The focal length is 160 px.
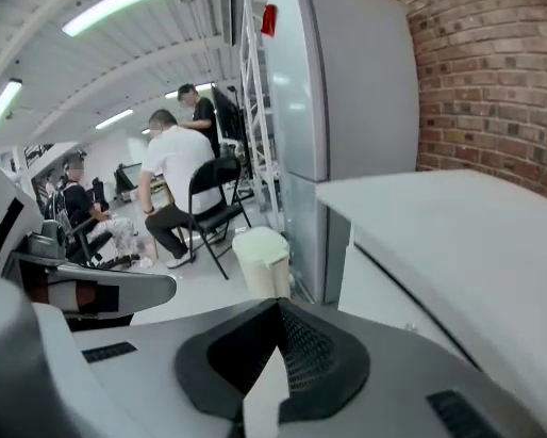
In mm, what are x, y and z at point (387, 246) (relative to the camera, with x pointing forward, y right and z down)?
(103, 84, 21)

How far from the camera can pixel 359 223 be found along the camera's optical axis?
13.5 cm

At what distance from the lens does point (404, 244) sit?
0.099 m

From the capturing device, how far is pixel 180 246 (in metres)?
1.242

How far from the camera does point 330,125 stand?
16.48 inches

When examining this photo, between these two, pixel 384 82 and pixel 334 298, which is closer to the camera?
pixel 384 82

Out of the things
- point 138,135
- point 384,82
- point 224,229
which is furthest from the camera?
point 138,135

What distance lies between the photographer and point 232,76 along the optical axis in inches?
122.25

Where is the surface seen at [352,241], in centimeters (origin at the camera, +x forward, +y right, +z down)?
(24.3, 12.8, 3.7)

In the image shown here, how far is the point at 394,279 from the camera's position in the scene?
163mm

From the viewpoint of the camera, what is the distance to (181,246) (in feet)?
4.105

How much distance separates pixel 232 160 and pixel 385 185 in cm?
98.3

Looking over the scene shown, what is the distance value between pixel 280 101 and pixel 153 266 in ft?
5.460

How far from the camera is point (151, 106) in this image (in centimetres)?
329.6

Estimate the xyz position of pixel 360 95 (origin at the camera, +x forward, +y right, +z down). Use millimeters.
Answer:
(393, 271, -391)

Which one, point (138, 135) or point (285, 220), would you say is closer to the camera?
point (285, 220)

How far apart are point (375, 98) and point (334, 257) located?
610 millimetres

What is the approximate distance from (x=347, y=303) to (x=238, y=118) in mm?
2619

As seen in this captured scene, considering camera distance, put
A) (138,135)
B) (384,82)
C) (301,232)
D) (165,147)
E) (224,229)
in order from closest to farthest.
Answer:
(384,82)
(301,232)
(165,147)
(224,229)
(138,135)

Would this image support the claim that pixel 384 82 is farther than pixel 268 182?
No

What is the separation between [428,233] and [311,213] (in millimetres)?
472

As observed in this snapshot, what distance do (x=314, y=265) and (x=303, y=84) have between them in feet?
2.156

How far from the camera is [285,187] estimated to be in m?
0.847
